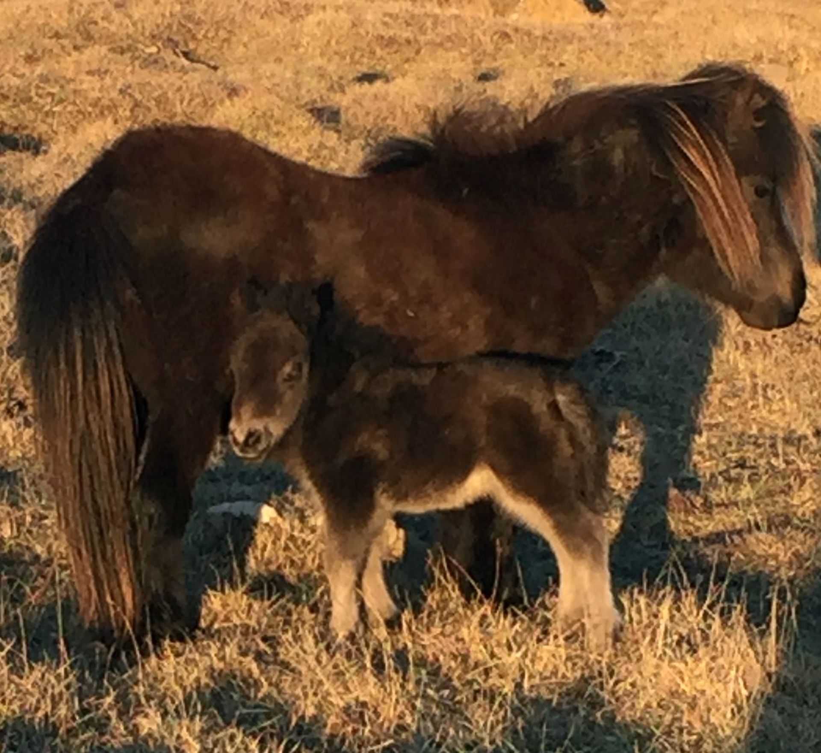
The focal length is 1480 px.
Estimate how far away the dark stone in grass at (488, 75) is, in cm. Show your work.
Endpoints: (475, 77), (501, 75)
Physical span ≈ 36.3 cm
Span in the image = √((501 − 475)² + (77 − 75)²) = 26 px
Depth = focal length × physical span ÷ span in the image = 1480 × 36.3 ÷ 26 = 2066.3 cm
